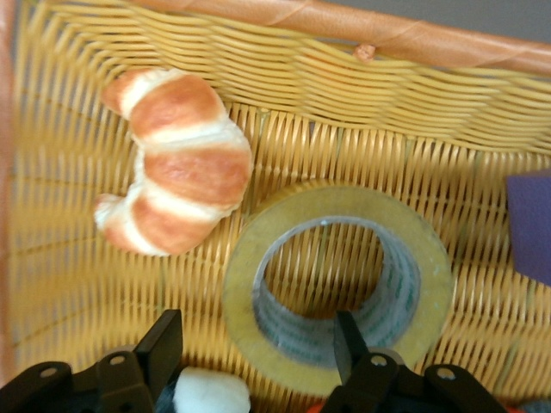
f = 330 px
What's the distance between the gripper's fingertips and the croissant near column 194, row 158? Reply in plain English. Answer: Straight-line range from the fingertips to the croissant near column 194, row 158: 9.1 centimetres.
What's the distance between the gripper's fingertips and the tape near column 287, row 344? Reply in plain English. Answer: Straight-line range from the fingertips to the tape near column 287, row 344: 2.6 centimetres.
